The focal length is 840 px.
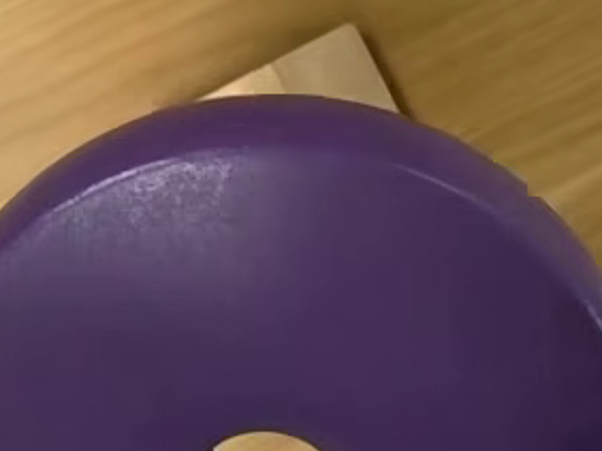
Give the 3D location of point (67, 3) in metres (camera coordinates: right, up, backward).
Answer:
(-0.086, 0.082, -0.299)

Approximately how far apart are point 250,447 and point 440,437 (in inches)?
10.16

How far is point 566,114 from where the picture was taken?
1.054 feet

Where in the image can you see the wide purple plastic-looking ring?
[466,313]

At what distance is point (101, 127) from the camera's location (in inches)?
12.04

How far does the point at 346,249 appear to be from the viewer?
7.4 cm

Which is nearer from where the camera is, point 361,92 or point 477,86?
point 361,92

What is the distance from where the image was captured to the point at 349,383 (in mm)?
77

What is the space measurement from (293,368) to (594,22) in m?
0.28

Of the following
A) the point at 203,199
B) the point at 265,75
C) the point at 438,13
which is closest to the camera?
the point at 203,199

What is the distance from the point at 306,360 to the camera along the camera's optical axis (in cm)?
7.6

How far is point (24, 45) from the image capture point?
0.30 m

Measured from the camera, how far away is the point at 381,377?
77mm

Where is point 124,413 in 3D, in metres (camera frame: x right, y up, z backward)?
(-0.016, -0.017, -0.078)

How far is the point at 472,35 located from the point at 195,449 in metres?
0.26

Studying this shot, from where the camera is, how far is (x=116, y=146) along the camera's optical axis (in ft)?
0.25

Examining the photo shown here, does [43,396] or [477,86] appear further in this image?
[477,86]
